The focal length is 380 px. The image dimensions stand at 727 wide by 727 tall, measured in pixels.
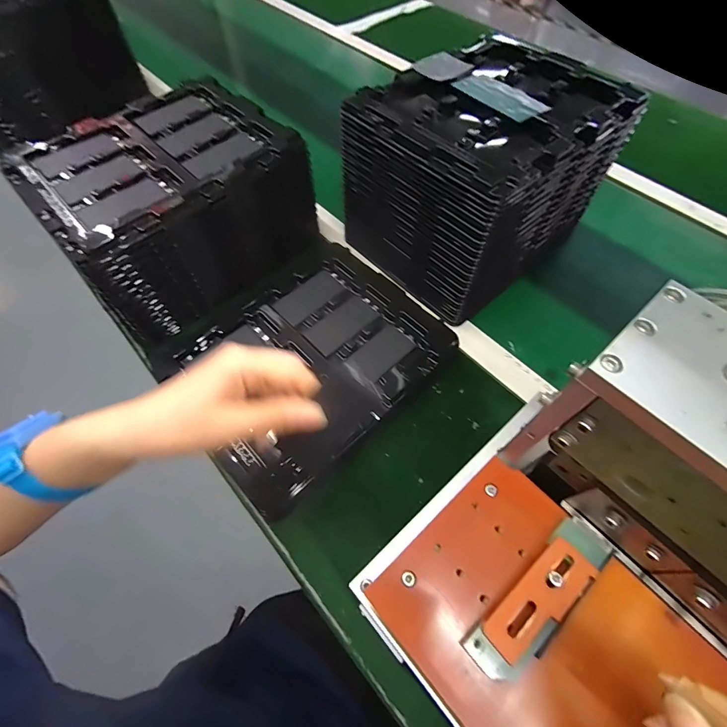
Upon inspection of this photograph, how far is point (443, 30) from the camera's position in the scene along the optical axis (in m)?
1.01

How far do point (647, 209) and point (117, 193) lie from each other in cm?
72.5

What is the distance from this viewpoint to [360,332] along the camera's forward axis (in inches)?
17.09

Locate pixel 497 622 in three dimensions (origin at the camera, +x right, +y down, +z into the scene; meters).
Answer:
(0.081, 0.157, 0.229)

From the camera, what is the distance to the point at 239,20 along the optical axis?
1.11 meters

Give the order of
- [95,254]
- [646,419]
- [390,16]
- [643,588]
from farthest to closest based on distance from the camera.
1. [390,16]
2. [95,254]
3. [643,588]
4. [646,419]

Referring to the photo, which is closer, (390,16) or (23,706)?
(23,706)

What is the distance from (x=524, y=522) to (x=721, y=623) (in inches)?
4.24

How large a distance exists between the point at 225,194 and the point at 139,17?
1.66 metres

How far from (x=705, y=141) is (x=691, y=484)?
86.5cm

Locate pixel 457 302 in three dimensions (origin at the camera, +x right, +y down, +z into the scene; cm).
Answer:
(11.0, -7.2, 44.5)

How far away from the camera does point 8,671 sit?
0.21 meters

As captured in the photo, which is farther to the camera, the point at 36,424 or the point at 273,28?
the point at 273,28

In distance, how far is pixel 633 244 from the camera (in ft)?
1.89

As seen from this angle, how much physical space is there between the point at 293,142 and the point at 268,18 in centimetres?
100.0

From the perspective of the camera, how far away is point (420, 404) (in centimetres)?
42.5

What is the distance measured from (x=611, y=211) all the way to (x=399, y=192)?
0.40 metres

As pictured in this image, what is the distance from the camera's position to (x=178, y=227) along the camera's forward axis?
0.39m

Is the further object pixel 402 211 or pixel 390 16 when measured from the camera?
pixel 390 16

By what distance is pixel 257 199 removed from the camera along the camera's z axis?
0.44 meters

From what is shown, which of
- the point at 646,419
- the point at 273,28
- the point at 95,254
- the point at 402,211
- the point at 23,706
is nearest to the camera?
the point at 646,419

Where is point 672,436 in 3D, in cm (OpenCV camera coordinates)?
(13.5, 3.2, 16.5)

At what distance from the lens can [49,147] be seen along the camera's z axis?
43.9 cm
